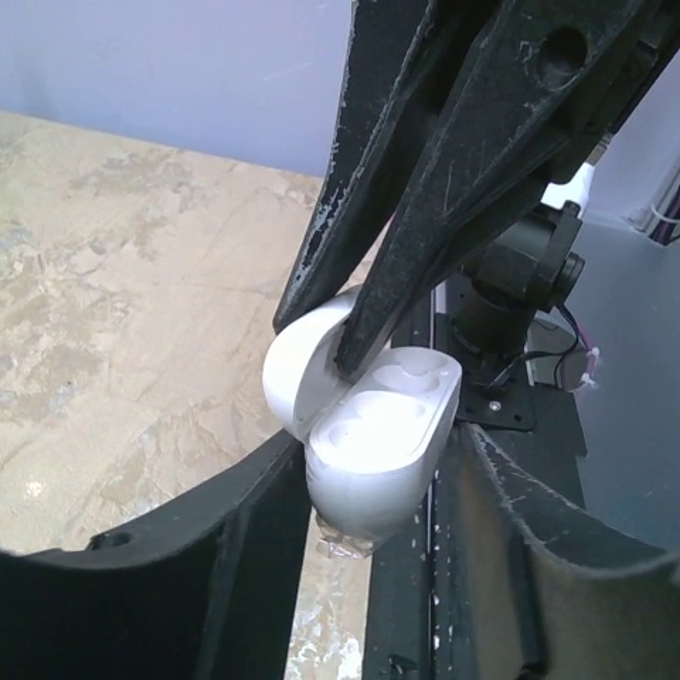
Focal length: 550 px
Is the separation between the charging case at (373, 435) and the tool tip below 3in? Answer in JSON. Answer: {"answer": true}
